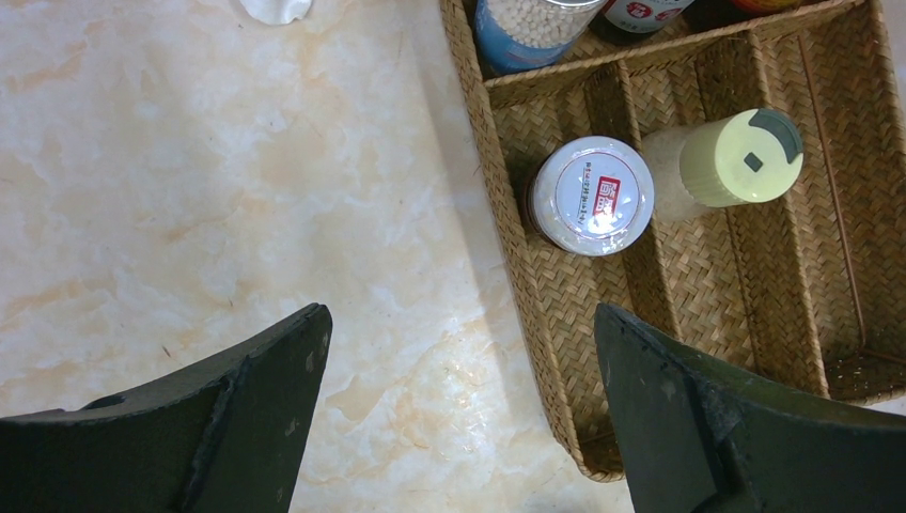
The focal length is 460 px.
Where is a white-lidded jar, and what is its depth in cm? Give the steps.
Location: (590, 192)
Edge pixels: (556, 244), (632, 149)
Apparent size = sqrt((632 - 556)^2 + (244 - 149)^2) = 122 px
Actual size ≈ 6.2 cm
Depth = focal length * actual size / apparent size = 460 * 6.2 / 122 = 23.4 cm
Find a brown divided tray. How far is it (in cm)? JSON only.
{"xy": [768, 282], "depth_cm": 31.5}
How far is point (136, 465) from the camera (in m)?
0.061
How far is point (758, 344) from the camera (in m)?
0.342
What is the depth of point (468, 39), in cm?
26.2
